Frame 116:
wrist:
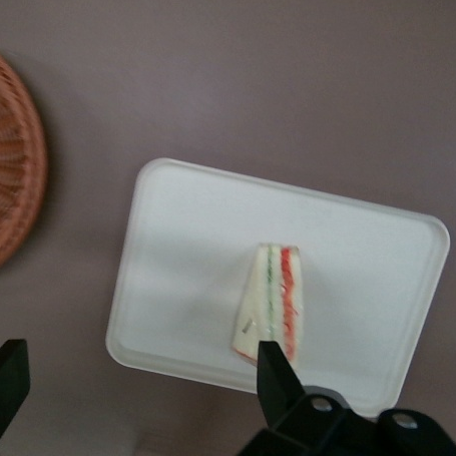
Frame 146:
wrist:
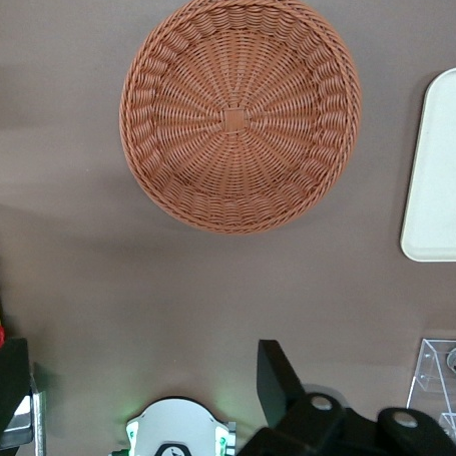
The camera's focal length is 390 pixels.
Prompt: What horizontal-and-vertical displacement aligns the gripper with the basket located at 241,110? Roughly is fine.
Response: Right by 101 mm, then up by 137 mm

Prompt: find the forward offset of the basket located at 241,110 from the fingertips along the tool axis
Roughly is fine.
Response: Roughly 378 mm

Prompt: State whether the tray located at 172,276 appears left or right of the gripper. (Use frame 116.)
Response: Right

